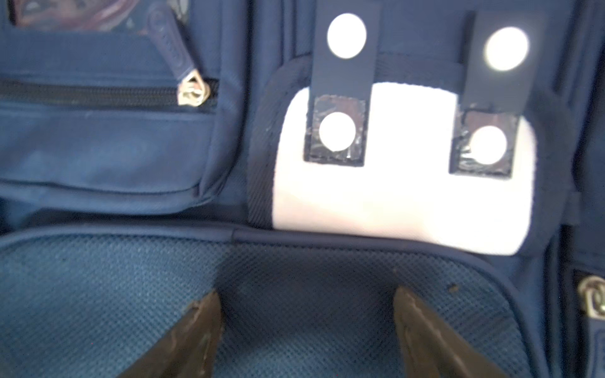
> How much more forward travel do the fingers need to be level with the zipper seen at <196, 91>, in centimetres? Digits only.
3.4
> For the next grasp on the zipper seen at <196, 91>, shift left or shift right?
left
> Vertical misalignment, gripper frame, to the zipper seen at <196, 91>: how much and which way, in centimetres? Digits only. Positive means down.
-8.2
